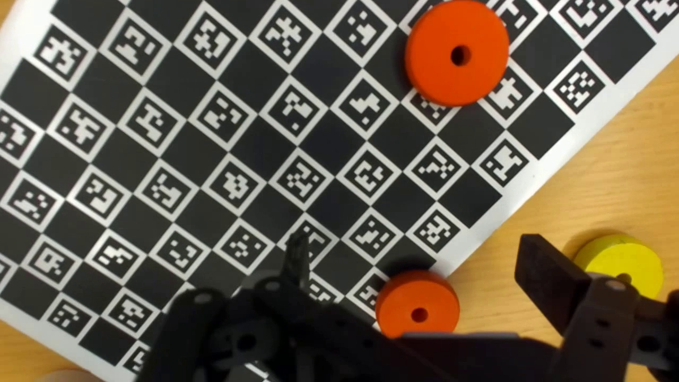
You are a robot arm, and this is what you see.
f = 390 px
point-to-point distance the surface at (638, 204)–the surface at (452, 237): 0.08m
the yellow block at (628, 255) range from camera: 0.17m
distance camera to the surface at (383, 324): 0.17m
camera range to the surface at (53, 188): 0.16m
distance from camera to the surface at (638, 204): 0.17m
